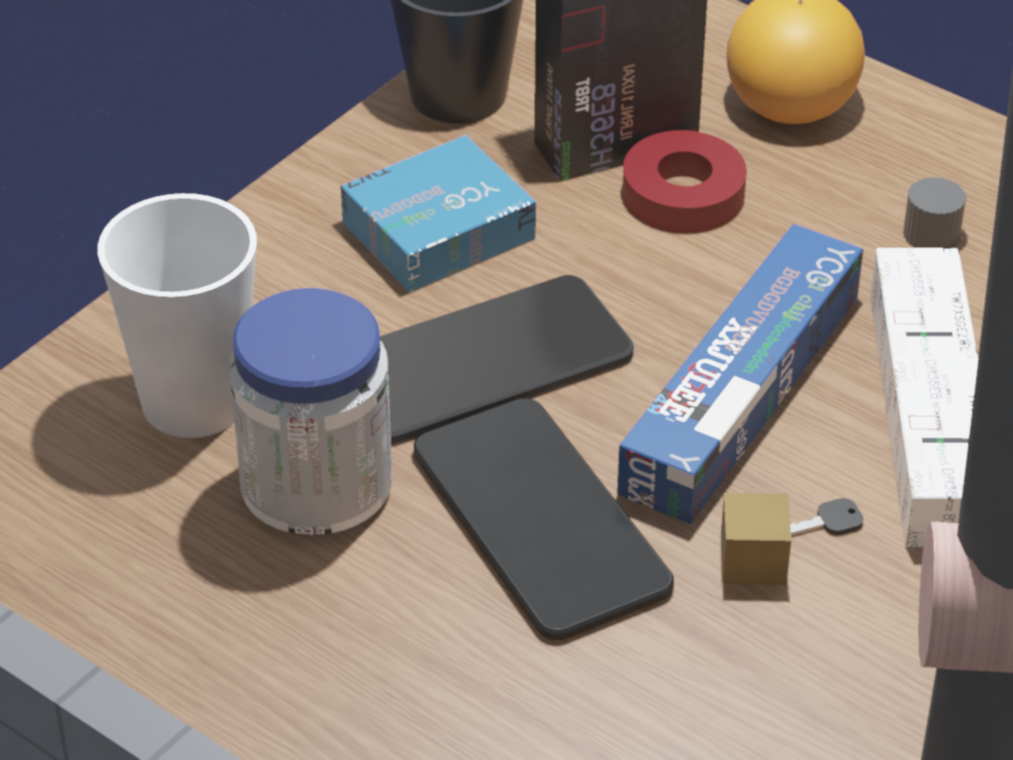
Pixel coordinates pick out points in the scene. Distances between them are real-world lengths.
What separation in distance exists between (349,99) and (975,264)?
1.56 metres

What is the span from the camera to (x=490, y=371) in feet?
4.69

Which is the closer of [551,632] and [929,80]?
[551,632]

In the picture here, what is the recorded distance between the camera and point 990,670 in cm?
104.7

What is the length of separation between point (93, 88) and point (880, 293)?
171.2 centimetres

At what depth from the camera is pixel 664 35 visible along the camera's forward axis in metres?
1.51

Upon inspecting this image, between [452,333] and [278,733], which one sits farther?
[452,333]

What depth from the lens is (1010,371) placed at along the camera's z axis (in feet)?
3.24

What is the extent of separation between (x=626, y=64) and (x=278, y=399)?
13.71 inches

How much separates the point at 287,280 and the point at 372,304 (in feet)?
0.17

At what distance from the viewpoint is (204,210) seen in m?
1.38

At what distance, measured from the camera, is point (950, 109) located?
1610 millimetres

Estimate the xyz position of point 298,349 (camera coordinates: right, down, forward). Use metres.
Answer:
(-0.101, -0.015, 1.295)

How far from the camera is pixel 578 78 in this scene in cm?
151.2

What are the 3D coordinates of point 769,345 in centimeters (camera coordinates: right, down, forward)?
(13.8, -1.8, 140.1)

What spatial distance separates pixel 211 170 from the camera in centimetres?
288.7

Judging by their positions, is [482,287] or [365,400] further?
[482,287]
